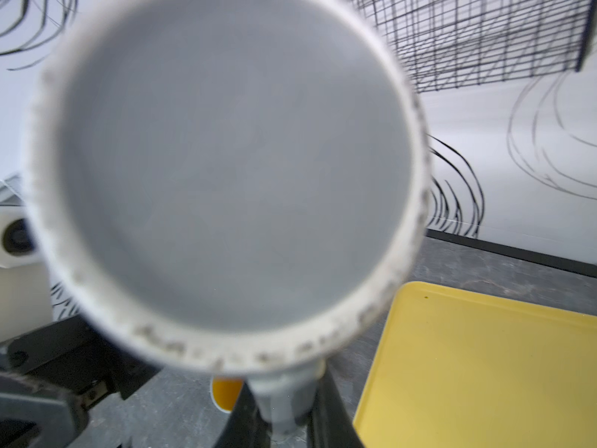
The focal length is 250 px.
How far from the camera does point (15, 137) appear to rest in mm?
445

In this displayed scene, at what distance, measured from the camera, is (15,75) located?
0.43 meters

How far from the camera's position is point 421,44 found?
326mm

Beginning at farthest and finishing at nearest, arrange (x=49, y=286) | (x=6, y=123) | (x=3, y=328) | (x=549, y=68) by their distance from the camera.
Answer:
(x=6, y=123) > (x=549, y=68) > (x=49, y=286) > (x=3, y=328)

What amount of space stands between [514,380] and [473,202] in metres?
0.25

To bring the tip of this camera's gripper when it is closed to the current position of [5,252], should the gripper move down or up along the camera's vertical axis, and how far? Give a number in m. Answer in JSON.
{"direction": "up", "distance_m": 0.034}

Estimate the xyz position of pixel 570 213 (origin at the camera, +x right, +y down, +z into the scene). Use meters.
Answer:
(0.368, -0.013, 0.357)

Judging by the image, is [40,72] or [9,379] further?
[40,72]

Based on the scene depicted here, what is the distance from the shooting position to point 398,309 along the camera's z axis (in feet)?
1.31

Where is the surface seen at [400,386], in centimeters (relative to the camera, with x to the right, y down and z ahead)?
(13.0, 19.5, 32.8)

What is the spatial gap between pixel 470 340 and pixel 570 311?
119 millimetres

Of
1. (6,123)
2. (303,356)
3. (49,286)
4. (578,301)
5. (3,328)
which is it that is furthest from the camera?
(6,123)

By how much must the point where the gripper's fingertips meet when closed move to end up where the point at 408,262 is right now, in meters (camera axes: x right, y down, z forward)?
(0.030, -0.042, -0.038)

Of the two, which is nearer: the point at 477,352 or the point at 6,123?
the point at 477,352

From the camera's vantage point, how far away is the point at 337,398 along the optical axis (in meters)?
0.07

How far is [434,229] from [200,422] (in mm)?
531

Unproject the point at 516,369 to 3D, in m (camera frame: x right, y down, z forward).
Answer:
(0.250, 0.156, 0.299)

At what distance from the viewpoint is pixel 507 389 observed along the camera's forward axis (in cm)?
29.1

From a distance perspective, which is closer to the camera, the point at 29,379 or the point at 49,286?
the point at 29,379

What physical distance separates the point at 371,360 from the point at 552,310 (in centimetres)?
22.6

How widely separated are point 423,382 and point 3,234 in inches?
16.51

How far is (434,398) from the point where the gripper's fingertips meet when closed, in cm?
30.8

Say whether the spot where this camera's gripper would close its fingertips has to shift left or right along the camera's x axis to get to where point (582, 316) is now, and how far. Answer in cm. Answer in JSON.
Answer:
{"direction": "right", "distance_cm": 33.2}

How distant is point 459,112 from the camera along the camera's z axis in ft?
1.23

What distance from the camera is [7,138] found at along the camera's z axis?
43.9 cm

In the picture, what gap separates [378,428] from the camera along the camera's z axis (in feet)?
1.00

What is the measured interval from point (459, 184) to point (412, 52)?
0.22 meters
